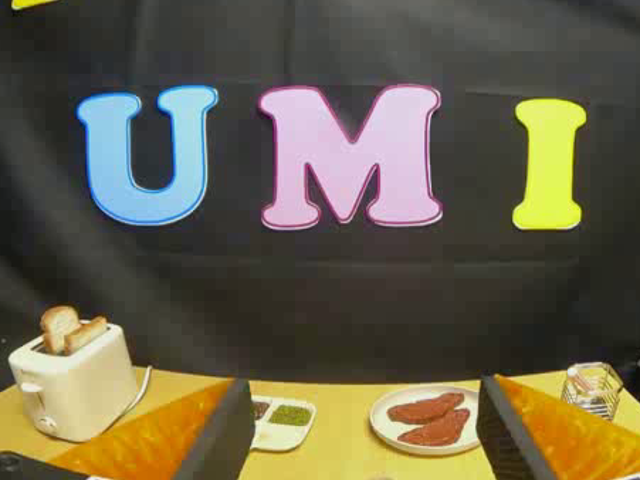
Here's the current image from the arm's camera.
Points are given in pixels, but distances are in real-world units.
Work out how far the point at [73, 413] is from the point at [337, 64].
82.9 cm or so.
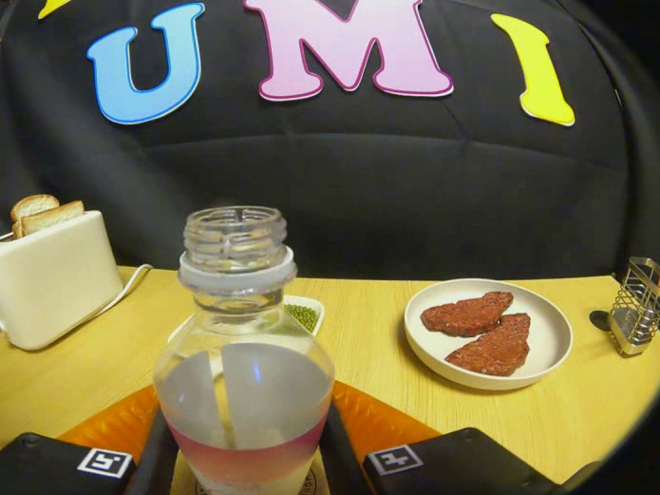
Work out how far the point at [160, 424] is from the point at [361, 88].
54.1 cm or so.
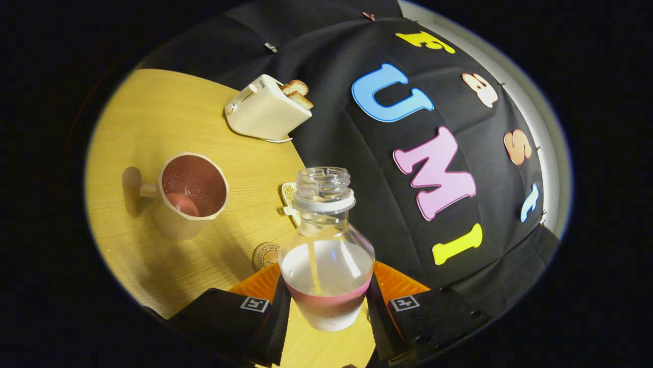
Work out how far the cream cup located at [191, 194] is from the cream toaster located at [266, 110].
26.4 cm or so.
